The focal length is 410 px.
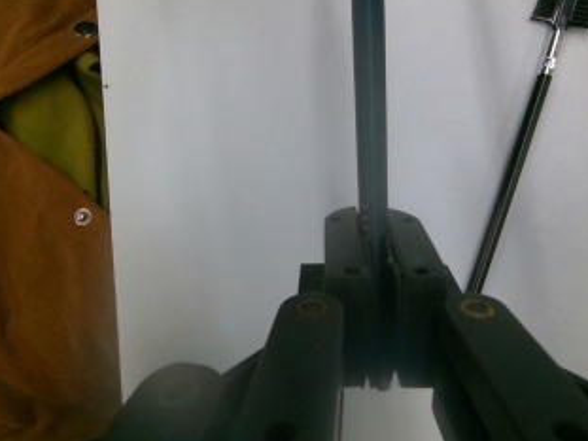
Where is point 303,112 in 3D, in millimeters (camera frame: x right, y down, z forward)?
(5, -48, 185)

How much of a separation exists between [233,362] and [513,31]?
0.187 metres

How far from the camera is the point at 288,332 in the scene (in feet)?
0.213

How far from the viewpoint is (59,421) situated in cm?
31.8

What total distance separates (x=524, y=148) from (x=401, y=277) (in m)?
0.117

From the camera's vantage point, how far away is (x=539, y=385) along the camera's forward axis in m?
0.050

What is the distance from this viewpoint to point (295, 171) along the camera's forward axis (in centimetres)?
18.3

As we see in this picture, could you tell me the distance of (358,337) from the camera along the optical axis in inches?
3.03

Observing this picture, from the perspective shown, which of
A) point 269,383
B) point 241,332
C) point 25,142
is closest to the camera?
point 269,383

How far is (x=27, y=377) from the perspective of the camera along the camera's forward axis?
28.6 cm

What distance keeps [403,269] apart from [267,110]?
0.427 ft

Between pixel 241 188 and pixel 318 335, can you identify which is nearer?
pixel 318 335

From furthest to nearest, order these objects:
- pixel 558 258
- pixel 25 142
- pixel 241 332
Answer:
pixel 25 142 > pixel 241 332 > pixel 558 258

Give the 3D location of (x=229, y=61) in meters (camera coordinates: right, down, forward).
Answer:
(-0.029, -0.074, 0.194)

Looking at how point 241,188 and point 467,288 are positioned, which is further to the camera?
point 241,188

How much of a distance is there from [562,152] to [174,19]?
18.6 cm

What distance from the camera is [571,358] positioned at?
0.151 m

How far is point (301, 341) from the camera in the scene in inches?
2.45

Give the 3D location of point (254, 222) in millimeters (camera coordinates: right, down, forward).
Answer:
(-17, 1, 185)

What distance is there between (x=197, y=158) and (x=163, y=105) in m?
0.032

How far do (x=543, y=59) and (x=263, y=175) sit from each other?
13.0cm

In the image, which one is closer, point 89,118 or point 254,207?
point 254,207

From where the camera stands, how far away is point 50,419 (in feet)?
1.029
